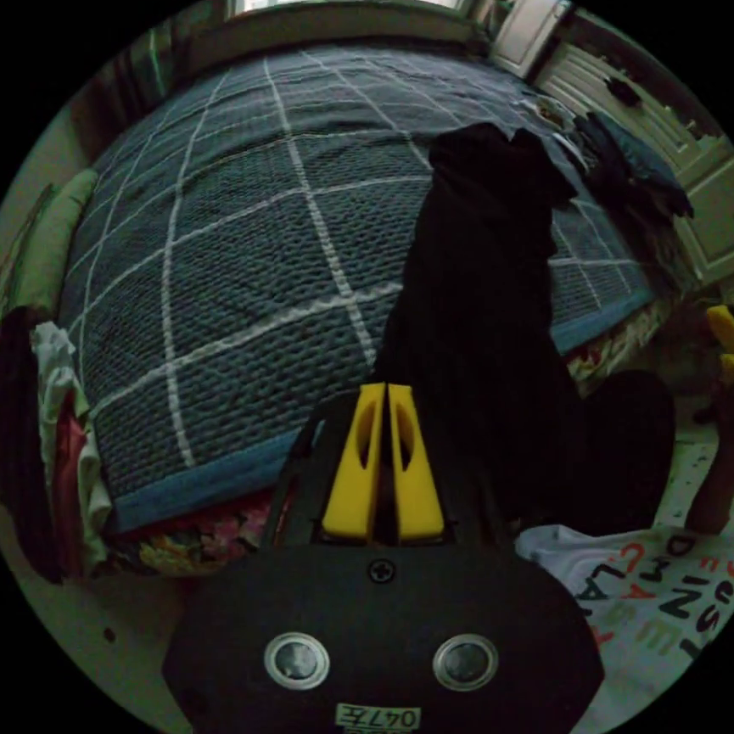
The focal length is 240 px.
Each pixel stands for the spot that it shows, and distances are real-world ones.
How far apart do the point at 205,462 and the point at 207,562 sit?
0.136 meters

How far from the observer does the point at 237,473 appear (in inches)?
7.14

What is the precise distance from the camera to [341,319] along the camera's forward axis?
222 millimetres

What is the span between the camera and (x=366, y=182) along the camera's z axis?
0.273 meters

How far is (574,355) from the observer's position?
250 mm

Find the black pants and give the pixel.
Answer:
(485,314)

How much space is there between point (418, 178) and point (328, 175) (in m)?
0.129

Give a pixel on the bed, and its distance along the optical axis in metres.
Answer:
(229, 254), 0.232 metres

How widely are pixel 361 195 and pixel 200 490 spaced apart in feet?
1.228

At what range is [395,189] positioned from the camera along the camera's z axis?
27.5 cm

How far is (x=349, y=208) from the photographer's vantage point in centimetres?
25.9

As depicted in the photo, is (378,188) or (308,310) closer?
(308,310)

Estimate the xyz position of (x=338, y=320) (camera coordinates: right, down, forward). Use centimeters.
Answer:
(-2.7, -4.4, 22.2)

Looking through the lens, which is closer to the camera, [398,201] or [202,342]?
[202,342]

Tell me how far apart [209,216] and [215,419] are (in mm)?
263

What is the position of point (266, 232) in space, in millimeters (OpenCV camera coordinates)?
(-116, -155, 240)

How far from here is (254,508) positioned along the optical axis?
18.3 cm

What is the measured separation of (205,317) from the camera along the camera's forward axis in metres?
0.214

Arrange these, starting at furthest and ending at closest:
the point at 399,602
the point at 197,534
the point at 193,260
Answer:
the point at 193,260 → the point at 197,534 → the point at 399,602
